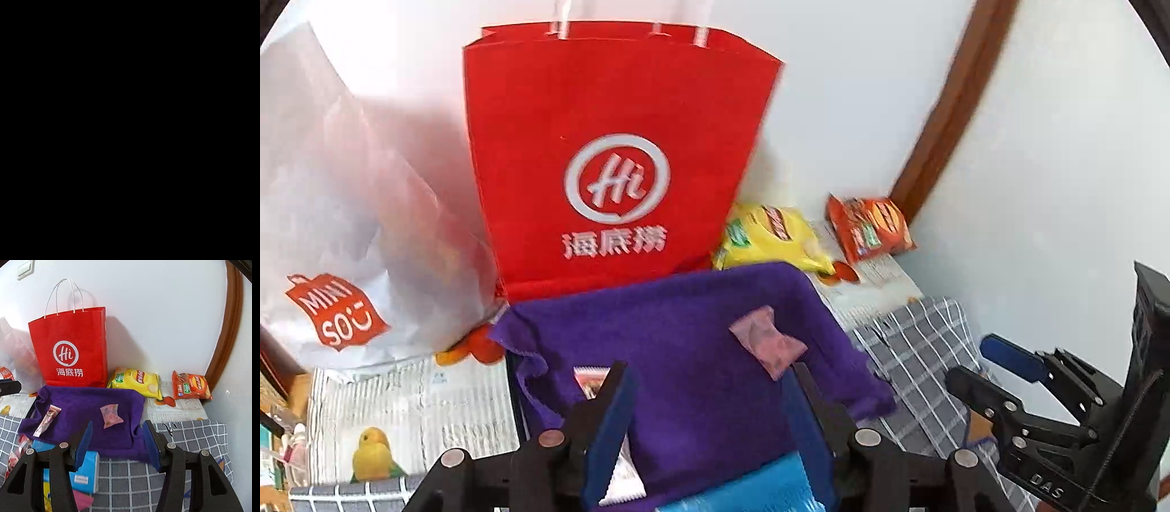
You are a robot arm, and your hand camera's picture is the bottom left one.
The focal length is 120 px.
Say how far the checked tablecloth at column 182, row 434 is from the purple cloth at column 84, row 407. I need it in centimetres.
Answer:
The distance is about 31.0 centimetres.
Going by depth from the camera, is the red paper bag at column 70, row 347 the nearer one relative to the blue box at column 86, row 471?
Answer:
No
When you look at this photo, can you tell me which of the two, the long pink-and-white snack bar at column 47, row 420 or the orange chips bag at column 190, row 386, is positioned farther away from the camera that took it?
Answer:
The orange chips bag is further away.
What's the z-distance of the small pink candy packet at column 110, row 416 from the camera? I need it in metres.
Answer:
0.308 metres, roughly.
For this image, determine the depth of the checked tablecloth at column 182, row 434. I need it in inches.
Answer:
The depth is 11.8 inches.
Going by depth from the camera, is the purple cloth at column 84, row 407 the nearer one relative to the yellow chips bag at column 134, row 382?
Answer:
Yes
